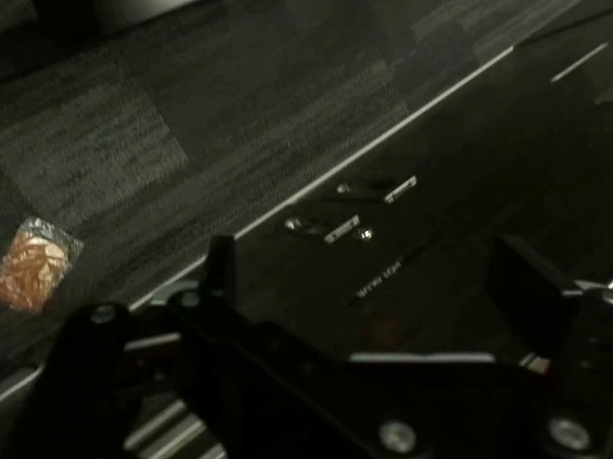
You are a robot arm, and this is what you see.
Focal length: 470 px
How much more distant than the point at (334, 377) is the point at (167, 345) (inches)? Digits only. 1.2
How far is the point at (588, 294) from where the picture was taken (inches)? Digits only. 4.8
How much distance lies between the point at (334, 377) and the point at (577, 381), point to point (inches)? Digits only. 1.6
